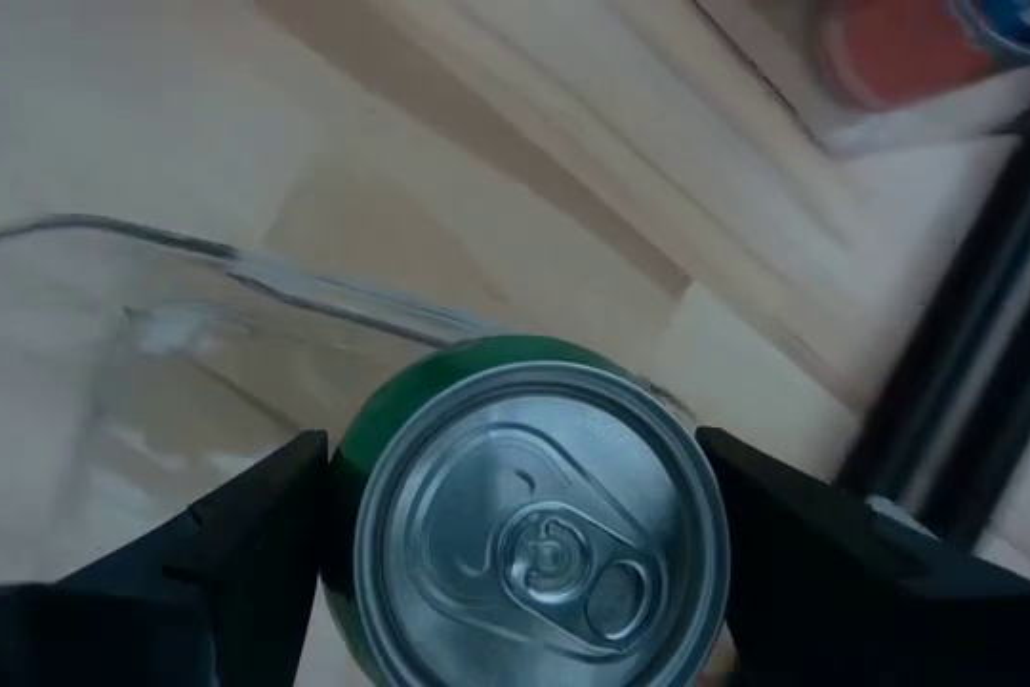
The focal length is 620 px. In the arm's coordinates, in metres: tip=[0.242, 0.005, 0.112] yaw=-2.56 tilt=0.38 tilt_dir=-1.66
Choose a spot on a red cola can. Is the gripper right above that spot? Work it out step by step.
Red cola can: at (905, 48)
Going straight down, the gripper lands at: (503, 451)
Offset right in the picture ≈ 0.201 m
Offset up in the picture ≈ 0.127 m
Picture right, in the arm's axes = (cos(yaw), sin(yaw)) = (cos(-2.56), sin(-2.56)) = (-0.836, -0.549)
Picture up, in the arm's axes = (-sin(yaw), cos(yaw)) = (0.549, -0.836)
Move = offset right × picture right + offset up × picture up = 0.201 × (-0.836, -0.549) + 0.127 × (0.549, -0.836) = (-0.098, -0.217) m
New position = tip + move = (0.242, 0.005) + (-0.098, -0.217) = (0.144, -0.212) m
Length of the move = √((-0.098)² + (-0.217)²) = 0.238 m
Lined up (within 0.02 m)? 0.238 ≥ 0.02, so no
